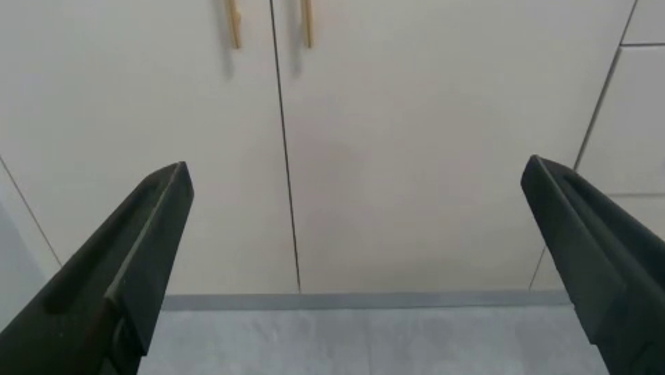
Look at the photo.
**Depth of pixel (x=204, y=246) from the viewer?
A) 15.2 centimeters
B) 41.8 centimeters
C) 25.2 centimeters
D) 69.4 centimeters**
D

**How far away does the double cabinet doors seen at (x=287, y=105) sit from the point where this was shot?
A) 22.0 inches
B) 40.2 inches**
A

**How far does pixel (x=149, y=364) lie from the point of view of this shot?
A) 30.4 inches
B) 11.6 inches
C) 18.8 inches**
A

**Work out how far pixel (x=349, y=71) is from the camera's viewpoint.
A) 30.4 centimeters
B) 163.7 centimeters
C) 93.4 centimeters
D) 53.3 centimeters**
D

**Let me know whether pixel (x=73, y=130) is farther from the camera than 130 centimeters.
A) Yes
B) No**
B

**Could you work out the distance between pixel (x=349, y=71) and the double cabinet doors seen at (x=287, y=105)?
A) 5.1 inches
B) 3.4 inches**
B

